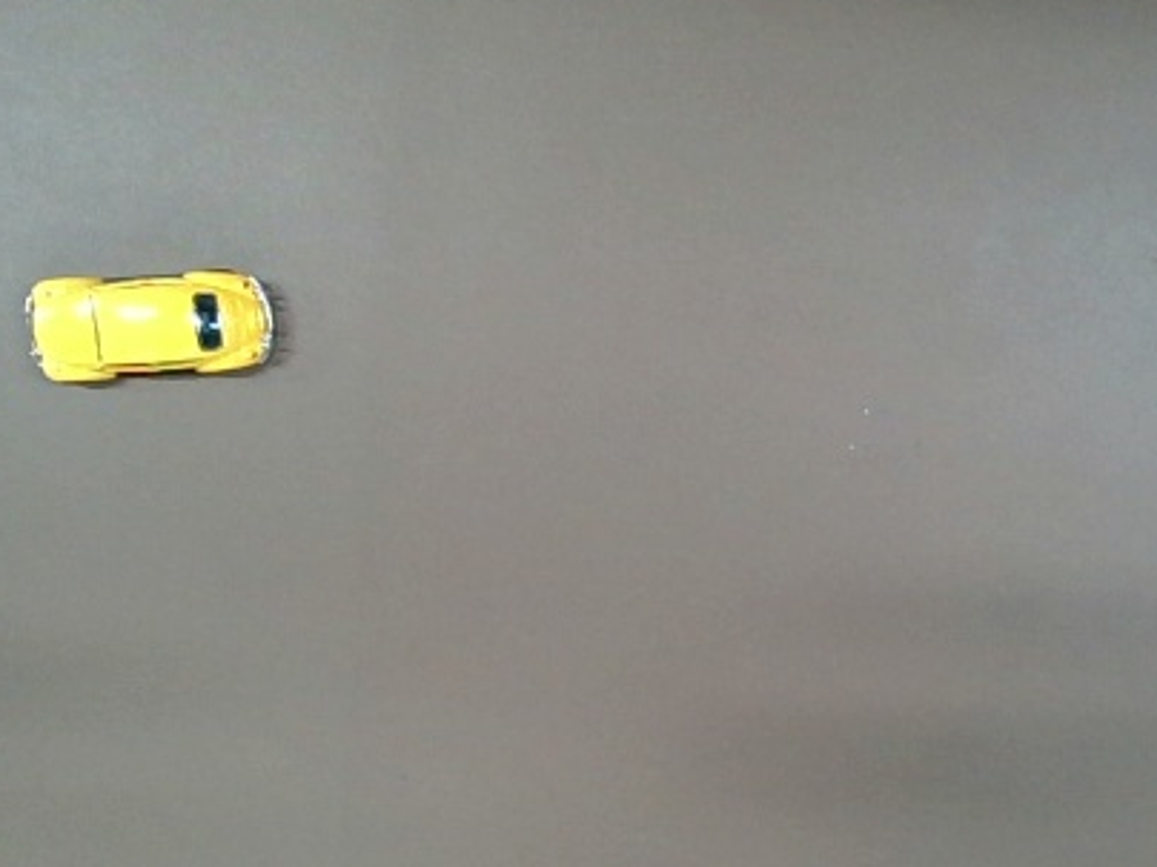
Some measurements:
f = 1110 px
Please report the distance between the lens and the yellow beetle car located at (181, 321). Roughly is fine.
It's about 19 inches away.
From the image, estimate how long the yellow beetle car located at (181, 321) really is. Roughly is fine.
About 4 inches.
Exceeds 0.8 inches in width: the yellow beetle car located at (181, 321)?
Yes.
